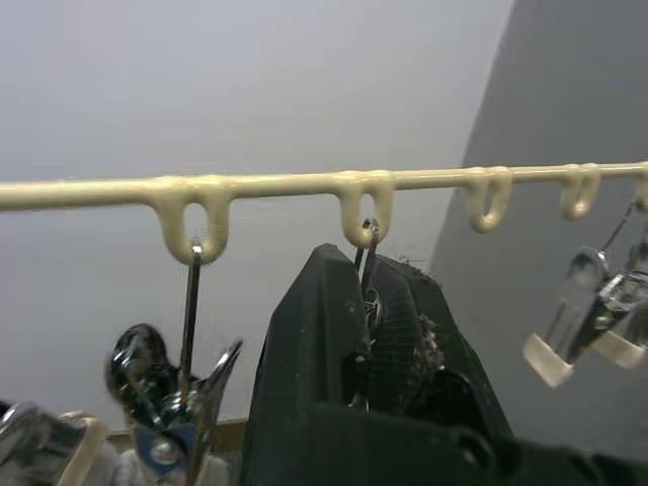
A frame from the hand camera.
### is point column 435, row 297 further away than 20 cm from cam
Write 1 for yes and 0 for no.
0

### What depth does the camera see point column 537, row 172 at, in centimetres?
13.0

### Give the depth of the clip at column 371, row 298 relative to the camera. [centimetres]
8.4

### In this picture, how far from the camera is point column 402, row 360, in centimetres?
6.9

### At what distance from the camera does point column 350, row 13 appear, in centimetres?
72.7

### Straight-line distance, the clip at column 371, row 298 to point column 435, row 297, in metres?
0.014

